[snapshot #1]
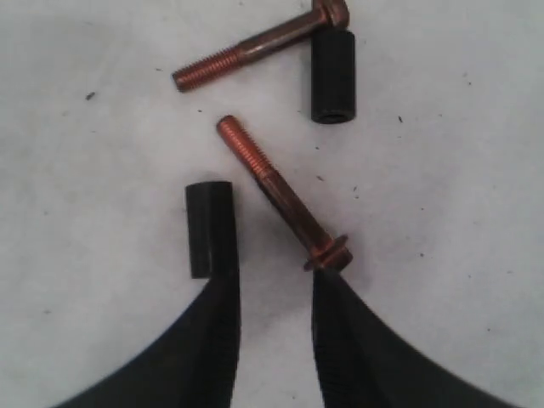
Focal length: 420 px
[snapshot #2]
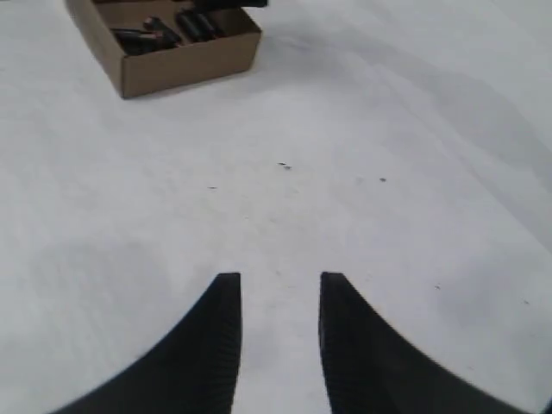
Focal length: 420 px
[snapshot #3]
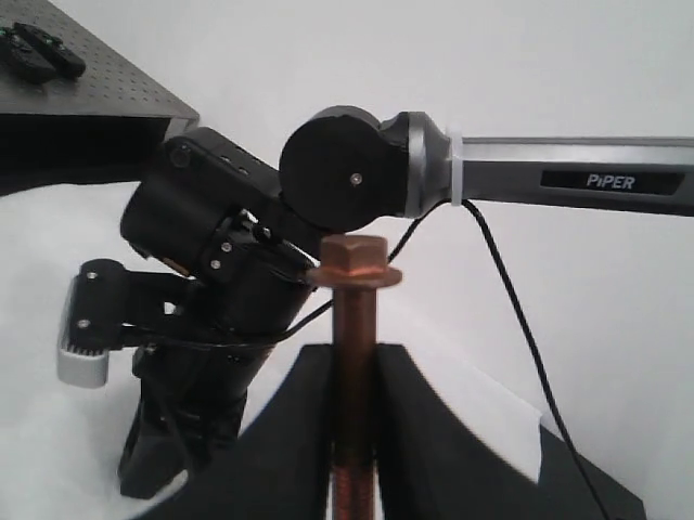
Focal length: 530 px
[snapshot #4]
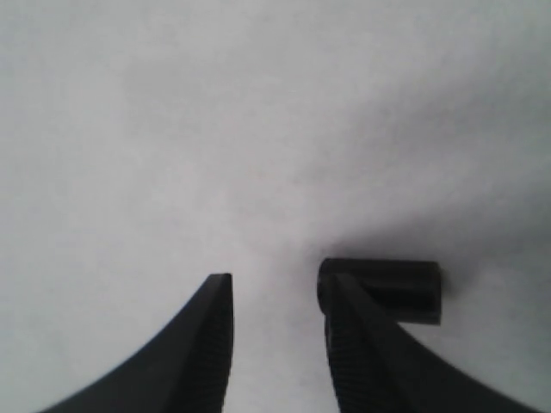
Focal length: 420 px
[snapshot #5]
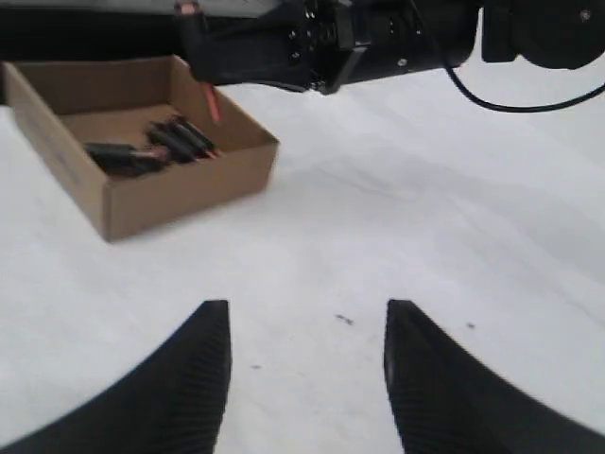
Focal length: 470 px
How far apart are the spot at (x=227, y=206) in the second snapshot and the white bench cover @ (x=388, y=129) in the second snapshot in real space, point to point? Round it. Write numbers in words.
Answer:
twenty-three centimetres
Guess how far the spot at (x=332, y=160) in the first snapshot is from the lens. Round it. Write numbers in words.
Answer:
eighteen centimetres
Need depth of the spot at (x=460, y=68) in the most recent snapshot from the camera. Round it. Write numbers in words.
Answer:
seventy-seven centimetres
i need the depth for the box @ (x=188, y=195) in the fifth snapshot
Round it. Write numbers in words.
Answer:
thirty-five centimetres
